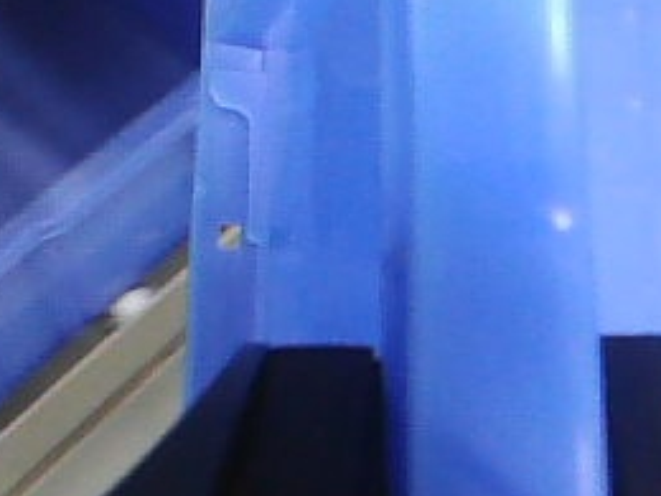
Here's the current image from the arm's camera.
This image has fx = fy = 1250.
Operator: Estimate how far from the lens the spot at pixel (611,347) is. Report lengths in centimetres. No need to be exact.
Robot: Depth: 10 centimetres.
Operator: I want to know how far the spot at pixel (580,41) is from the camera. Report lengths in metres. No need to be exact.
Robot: The camera is 0.27 metres from the spot at pixel (580,41).
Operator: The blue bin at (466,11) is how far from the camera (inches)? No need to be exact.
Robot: Approximately 4 inches.
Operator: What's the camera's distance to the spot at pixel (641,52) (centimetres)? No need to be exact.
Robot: 28 centimetres or so.
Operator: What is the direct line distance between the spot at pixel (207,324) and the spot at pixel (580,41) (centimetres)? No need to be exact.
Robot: It's about 14 centimetres.
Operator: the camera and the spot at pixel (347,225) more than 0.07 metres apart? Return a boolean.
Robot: true
